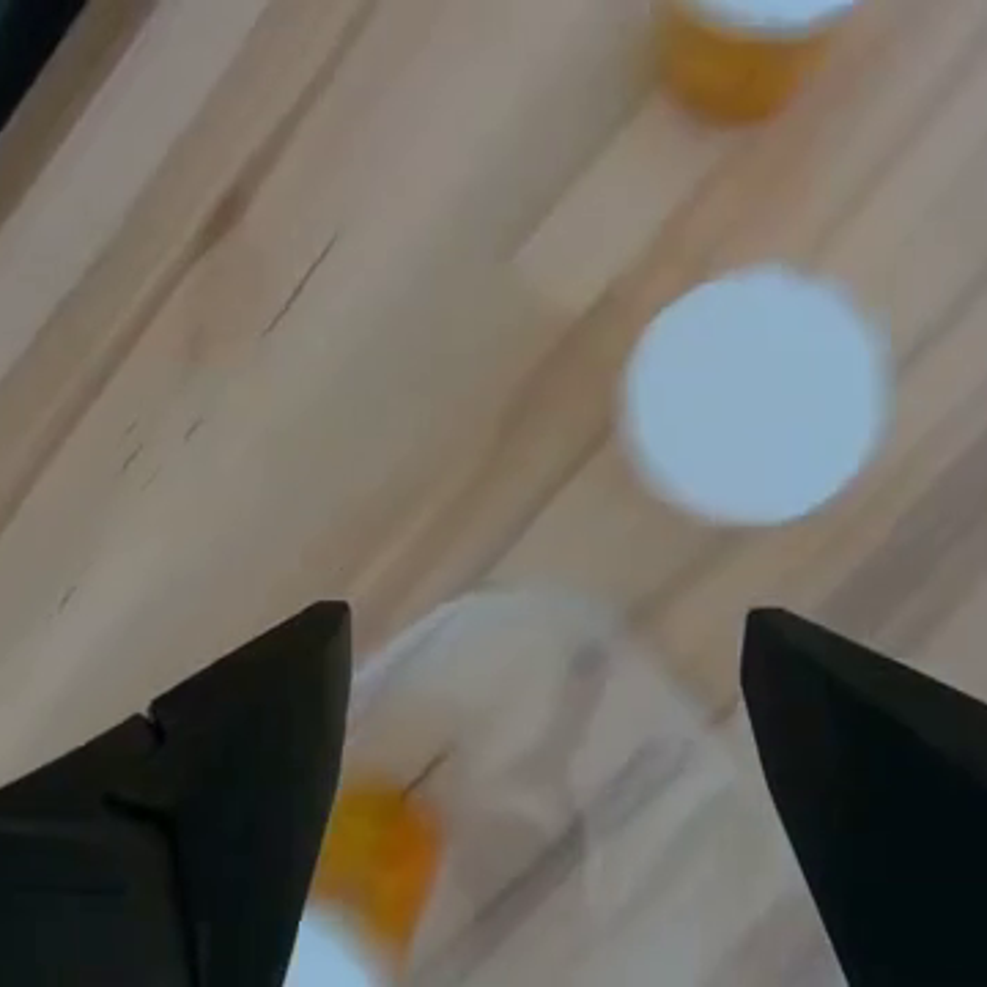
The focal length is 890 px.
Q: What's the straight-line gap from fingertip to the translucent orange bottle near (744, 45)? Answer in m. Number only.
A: 0.122
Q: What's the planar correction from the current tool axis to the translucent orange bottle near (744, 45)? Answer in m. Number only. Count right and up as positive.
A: (0.038, 0.079)
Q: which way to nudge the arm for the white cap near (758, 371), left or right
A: right
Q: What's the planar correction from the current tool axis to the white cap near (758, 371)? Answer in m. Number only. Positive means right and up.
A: (0.038, 0.024)
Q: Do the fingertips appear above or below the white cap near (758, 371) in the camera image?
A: below
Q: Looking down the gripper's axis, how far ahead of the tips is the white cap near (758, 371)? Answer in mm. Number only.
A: 56
